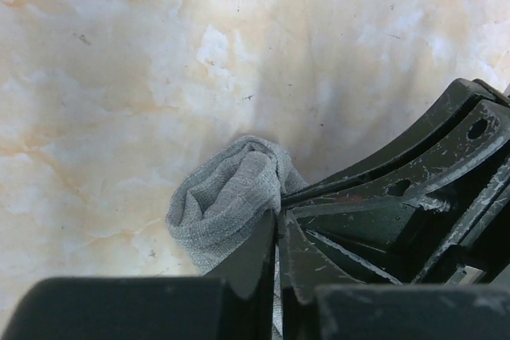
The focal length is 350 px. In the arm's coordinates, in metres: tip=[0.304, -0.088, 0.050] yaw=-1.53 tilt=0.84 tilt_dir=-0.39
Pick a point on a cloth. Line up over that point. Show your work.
Cloth: pixel (236, 186)
Going straight down, the gripper lands at: (249, 203)
Gap right in the image ≈ -0.014 m
Gap up in the image ≈ 0.014 m
Image right, in the arm's axes = (cos(yaw), sin(yaw)) = (cos(-1.53), sin(-1.53)) = (0.041, -0.999)
Image up, in the arm's axes = (-sin(yaw), cos(yaw)) = (0.999, 0.041)
Move = gap right * image right + gap up * image up = -0.014 * (0.041, -0.999) + 0.014 * (0.999, 0.041) = (0.013, 0.015) m
New position = tip + move = (0.304, -0.088) + (0.013, 0.015) = (0.317, -0.073) m
Distance to move = sqrt(0.013^2 + 0.015^2) = 0.01985 m
Lined up before moving (within 0.02 m)? 0.01985 < 0.02, so yes
